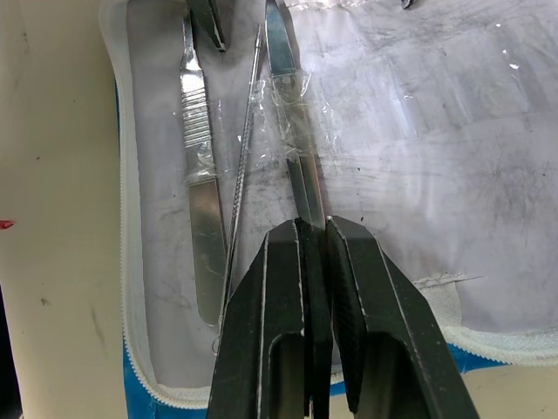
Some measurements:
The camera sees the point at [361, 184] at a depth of 11.3 centimetres.
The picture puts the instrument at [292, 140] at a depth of 11.6 centimetres.
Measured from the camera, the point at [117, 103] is 12.8 centimetres away.
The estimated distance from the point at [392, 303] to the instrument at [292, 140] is 6.9 centimetres.
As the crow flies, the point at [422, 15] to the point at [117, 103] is 12.1 centimetres.
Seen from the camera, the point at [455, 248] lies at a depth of 10.4 centimetres.
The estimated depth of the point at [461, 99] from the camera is 12.2 centimetres.
